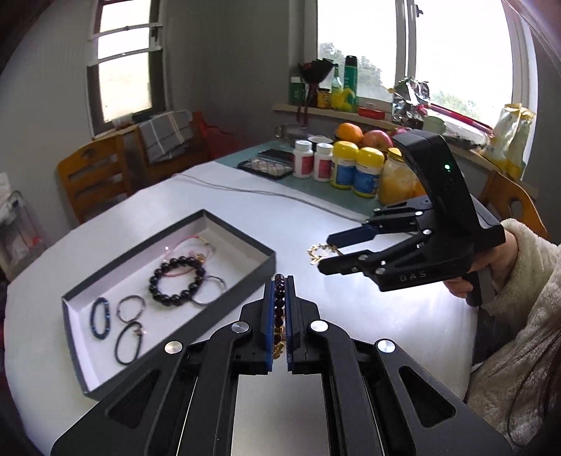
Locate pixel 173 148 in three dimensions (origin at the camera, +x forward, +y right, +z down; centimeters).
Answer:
(102.5, -59.1, -45.9)

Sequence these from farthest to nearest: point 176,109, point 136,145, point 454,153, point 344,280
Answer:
1. point 176,109
2. point 136,145
3. point 454,153
4. point 344,280

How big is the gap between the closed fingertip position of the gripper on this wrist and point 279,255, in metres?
0.194

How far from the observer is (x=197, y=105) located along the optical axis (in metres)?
1.130

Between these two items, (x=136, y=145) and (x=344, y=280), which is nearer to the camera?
(x=344, y=280)

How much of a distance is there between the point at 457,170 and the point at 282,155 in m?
0.611

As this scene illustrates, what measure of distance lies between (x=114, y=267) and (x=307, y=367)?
31.9 cm

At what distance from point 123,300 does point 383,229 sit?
0.351 meters

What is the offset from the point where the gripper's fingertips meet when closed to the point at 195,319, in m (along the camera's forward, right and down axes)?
(0.065, -0.086, 0.054)

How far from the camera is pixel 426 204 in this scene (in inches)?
7.45

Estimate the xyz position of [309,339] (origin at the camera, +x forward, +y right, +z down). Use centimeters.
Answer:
(7.4, 1.1, 4.0)

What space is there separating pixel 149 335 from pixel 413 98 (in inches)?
40.86

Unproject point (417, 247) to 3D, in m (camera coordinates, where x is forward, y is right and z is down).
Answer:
(0.153, 0.113, 0.013)

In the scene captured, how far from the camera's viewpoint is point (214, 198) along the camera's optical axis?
46.7 centimetres

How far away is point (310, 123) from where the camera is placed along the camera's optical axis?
0.929m

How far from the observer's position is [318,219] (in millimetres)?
399

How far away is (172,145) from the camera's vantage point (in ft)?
3.294

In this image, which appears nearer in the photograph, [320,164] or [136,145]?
[320,164]

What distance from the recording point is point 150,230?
372 millimetres

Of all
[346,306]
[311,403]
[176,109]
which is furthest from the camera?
[176,109]

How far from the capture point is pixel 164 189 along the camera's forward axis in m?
0.514

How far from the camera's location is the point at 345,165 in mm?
459

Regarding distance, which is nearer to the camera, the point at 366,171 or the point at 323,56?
the point at 366,171

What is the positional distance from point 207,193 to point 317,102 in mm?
729

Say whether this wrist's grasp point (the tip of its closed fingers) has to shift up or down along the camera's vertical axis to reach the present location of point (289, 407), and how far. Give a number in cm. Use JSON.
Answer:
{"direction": "down", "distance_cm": 13.2}

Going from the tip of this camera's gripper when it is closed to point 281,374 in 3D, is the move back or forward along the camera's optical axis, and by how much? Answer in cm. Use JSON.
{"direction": "forward", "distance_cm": 5.4}

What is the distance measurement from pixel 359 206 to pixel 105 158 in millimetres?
1201
